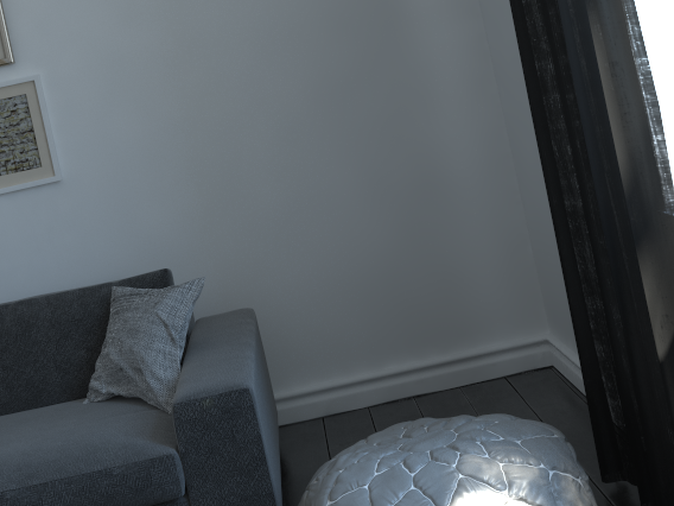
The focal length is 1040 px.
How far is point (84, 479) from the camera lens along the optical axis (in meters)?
2.81

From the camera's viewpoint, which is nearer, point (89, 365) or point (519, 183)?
point (89, 365)

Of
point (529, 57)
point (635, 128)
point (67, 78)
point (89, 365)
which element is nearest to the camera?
point (635, 128)

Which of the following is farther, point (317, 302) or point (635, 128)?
point (317, 302)

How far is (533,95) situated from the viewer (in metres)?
2.75

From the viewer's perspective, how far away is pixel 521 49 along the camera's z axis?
2728mm

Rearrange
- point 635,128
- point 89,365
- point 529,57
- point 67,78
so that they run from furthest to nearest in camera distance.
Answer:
point 67,78 > point 89,365 > point 529,57 > point 635,128

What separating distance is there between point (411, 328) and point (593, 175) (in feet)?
5.51

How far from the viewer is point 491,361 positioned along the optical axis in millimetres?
4045

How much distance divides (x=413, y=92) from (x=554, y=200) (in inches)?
48.0

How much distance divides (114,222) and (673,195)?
228 cm

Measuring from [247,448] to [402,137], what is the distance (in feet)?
4.93

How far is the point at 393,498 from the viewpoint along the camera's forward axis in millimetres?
2311

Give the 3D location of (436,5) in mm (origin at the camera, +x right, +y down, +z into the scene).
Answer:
(373, -921, 3849)

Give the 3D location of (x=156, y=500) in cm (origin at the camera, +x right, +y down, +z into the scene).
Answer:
(-48, 64, 283)

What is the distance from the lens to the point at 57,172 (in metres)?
3.82

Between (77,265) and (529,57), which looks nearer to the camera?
(529,57)

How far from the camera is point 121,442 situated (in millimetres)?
2914

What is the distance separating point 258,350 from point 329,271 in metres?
0.62

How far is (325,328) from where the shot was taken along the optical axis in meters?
4.00

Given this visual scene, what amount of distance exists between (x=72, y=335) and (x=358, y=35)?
4.88ft

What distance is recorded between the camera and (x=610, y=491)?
294 cm

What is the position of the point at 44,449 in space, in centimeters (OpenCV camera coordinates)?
(-81, 54, 296)
